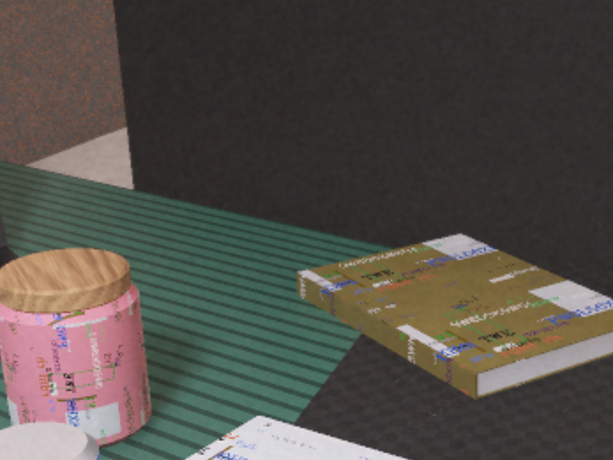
> Can you estimate how far the jar located at column 73, row 342 is from pixel column 315, row 349 in cm?
Roughly 22.0 centimetres in a straight line.
> How far away from the viewer does the jar located at column 73, row 342 sit in cm?
Approximately 76.3 centimetres.
> Please report how much more distance separates the camera from pixel column 366, row 294 than from pixel column 53, row 386. I need it in cm.
About 20.2 centimetres.
